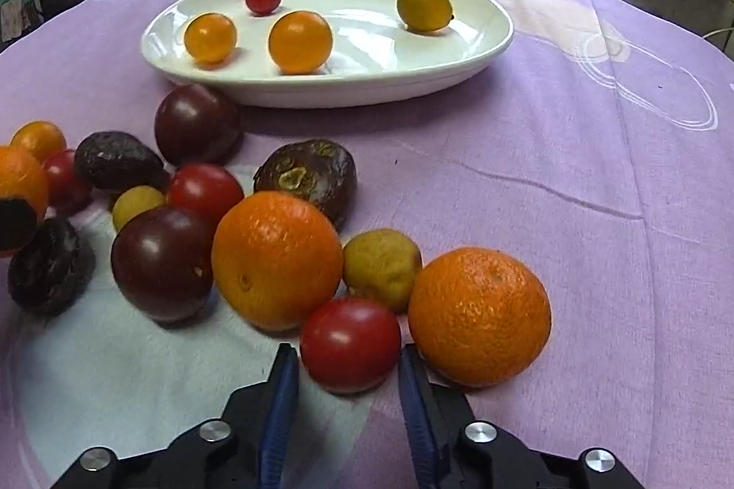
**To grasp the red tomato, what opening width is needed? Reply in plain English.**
About 2.9 cm, judging by the image.

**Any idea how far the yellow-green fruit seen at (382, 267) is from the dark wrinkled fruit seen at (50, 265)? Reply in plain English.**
My estimate is 12.7 cm.

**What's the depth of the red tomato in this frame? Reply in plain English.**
About 10.9 cm.

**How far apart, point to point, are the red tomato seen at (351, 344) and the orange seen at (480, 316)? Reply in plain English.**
Roughly 3.6 cm in a straight line.

